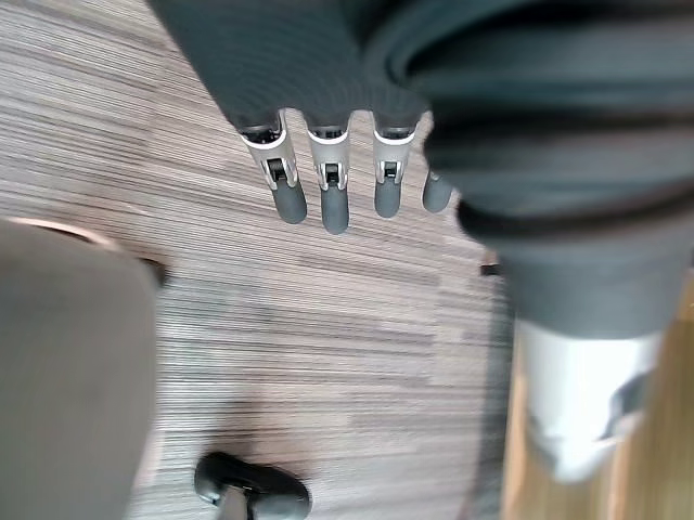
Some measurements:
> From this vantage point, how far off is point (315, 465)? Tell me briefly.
Estimated at 22.0 inches.
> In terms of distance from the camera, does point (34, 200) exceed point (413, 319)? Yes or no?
No
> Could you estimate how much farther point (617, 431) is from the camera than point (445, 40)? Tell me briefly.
Looks like 1.8 inches.
